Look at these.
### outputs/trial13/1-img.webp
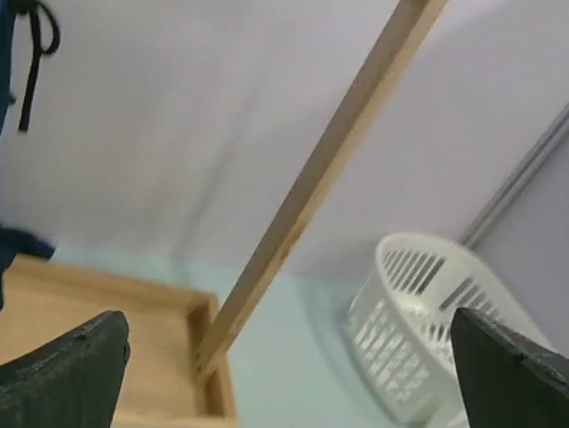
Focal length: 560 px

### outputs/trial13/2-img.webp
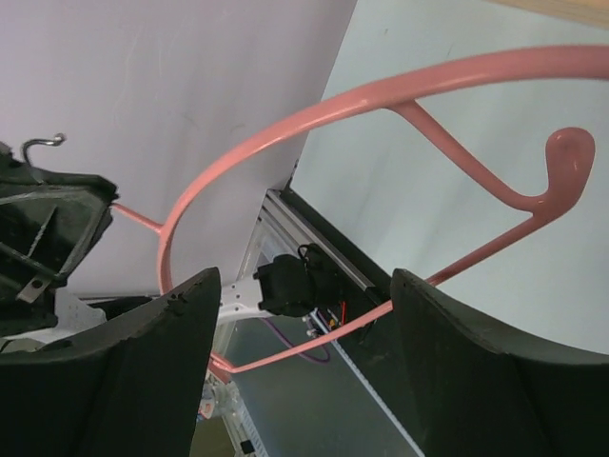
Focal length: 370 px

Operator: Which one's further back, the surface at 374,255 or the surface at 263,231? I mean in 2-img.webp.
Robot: the surface at 263,231
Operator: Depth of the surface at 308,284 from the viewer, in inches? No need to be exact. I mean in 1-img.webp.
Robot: 42 inches
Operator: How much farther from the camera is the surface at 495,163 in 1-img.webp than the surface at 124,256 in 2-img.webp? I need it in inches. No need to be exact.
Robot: 10 inches
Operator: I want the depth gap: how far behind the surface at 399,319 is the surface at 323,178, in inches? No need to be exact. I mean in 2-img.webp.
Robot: 22 inches
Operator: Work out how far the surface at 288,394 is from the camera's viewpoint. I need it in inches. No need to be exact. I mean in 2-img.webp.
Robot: 29 inches
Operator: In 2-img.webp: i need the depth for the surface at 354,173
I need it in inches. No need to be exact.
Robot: 25 inches
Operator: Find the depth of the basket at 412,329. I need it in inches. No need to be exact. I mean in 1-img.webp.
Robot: 32 inches
